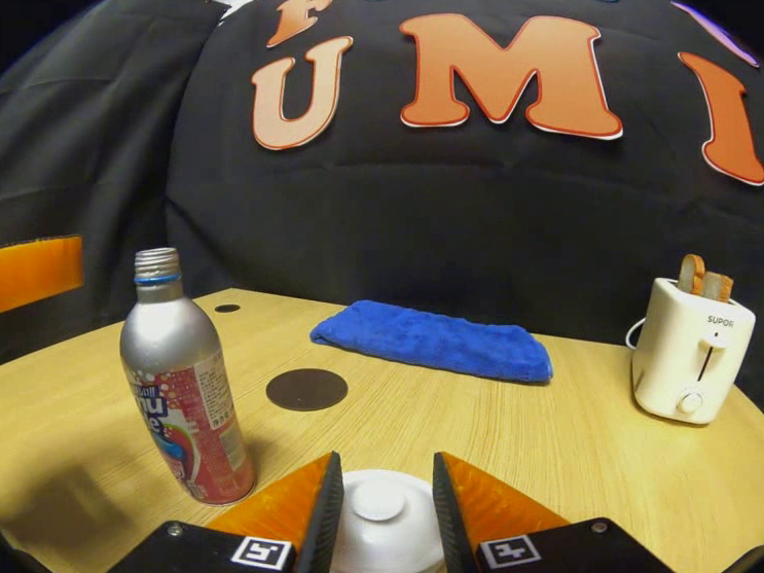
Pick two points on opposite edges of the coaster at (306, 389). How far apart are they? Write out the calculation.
Physical size ≈ 9.3 cm
Edge pixels: (265, 389), (348, 389)
Apparent size = 348 - 265 = 83 px
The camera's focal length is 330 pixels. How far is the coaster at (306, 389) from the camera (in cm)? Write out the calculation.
Distance = focal length · physical size / apparent size = 330 · 9.3 / 83 = 37.0 cm
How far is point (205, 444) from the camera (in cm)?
16.1
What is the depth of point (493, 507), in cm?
9.3
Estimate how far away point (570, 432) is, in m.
0.272
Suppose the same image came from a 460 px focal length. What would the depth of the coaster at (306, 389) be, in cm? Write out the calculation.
Distance = focal length · physical size / apparent size = 460 · 9.3 / 83 = 51.5 cm
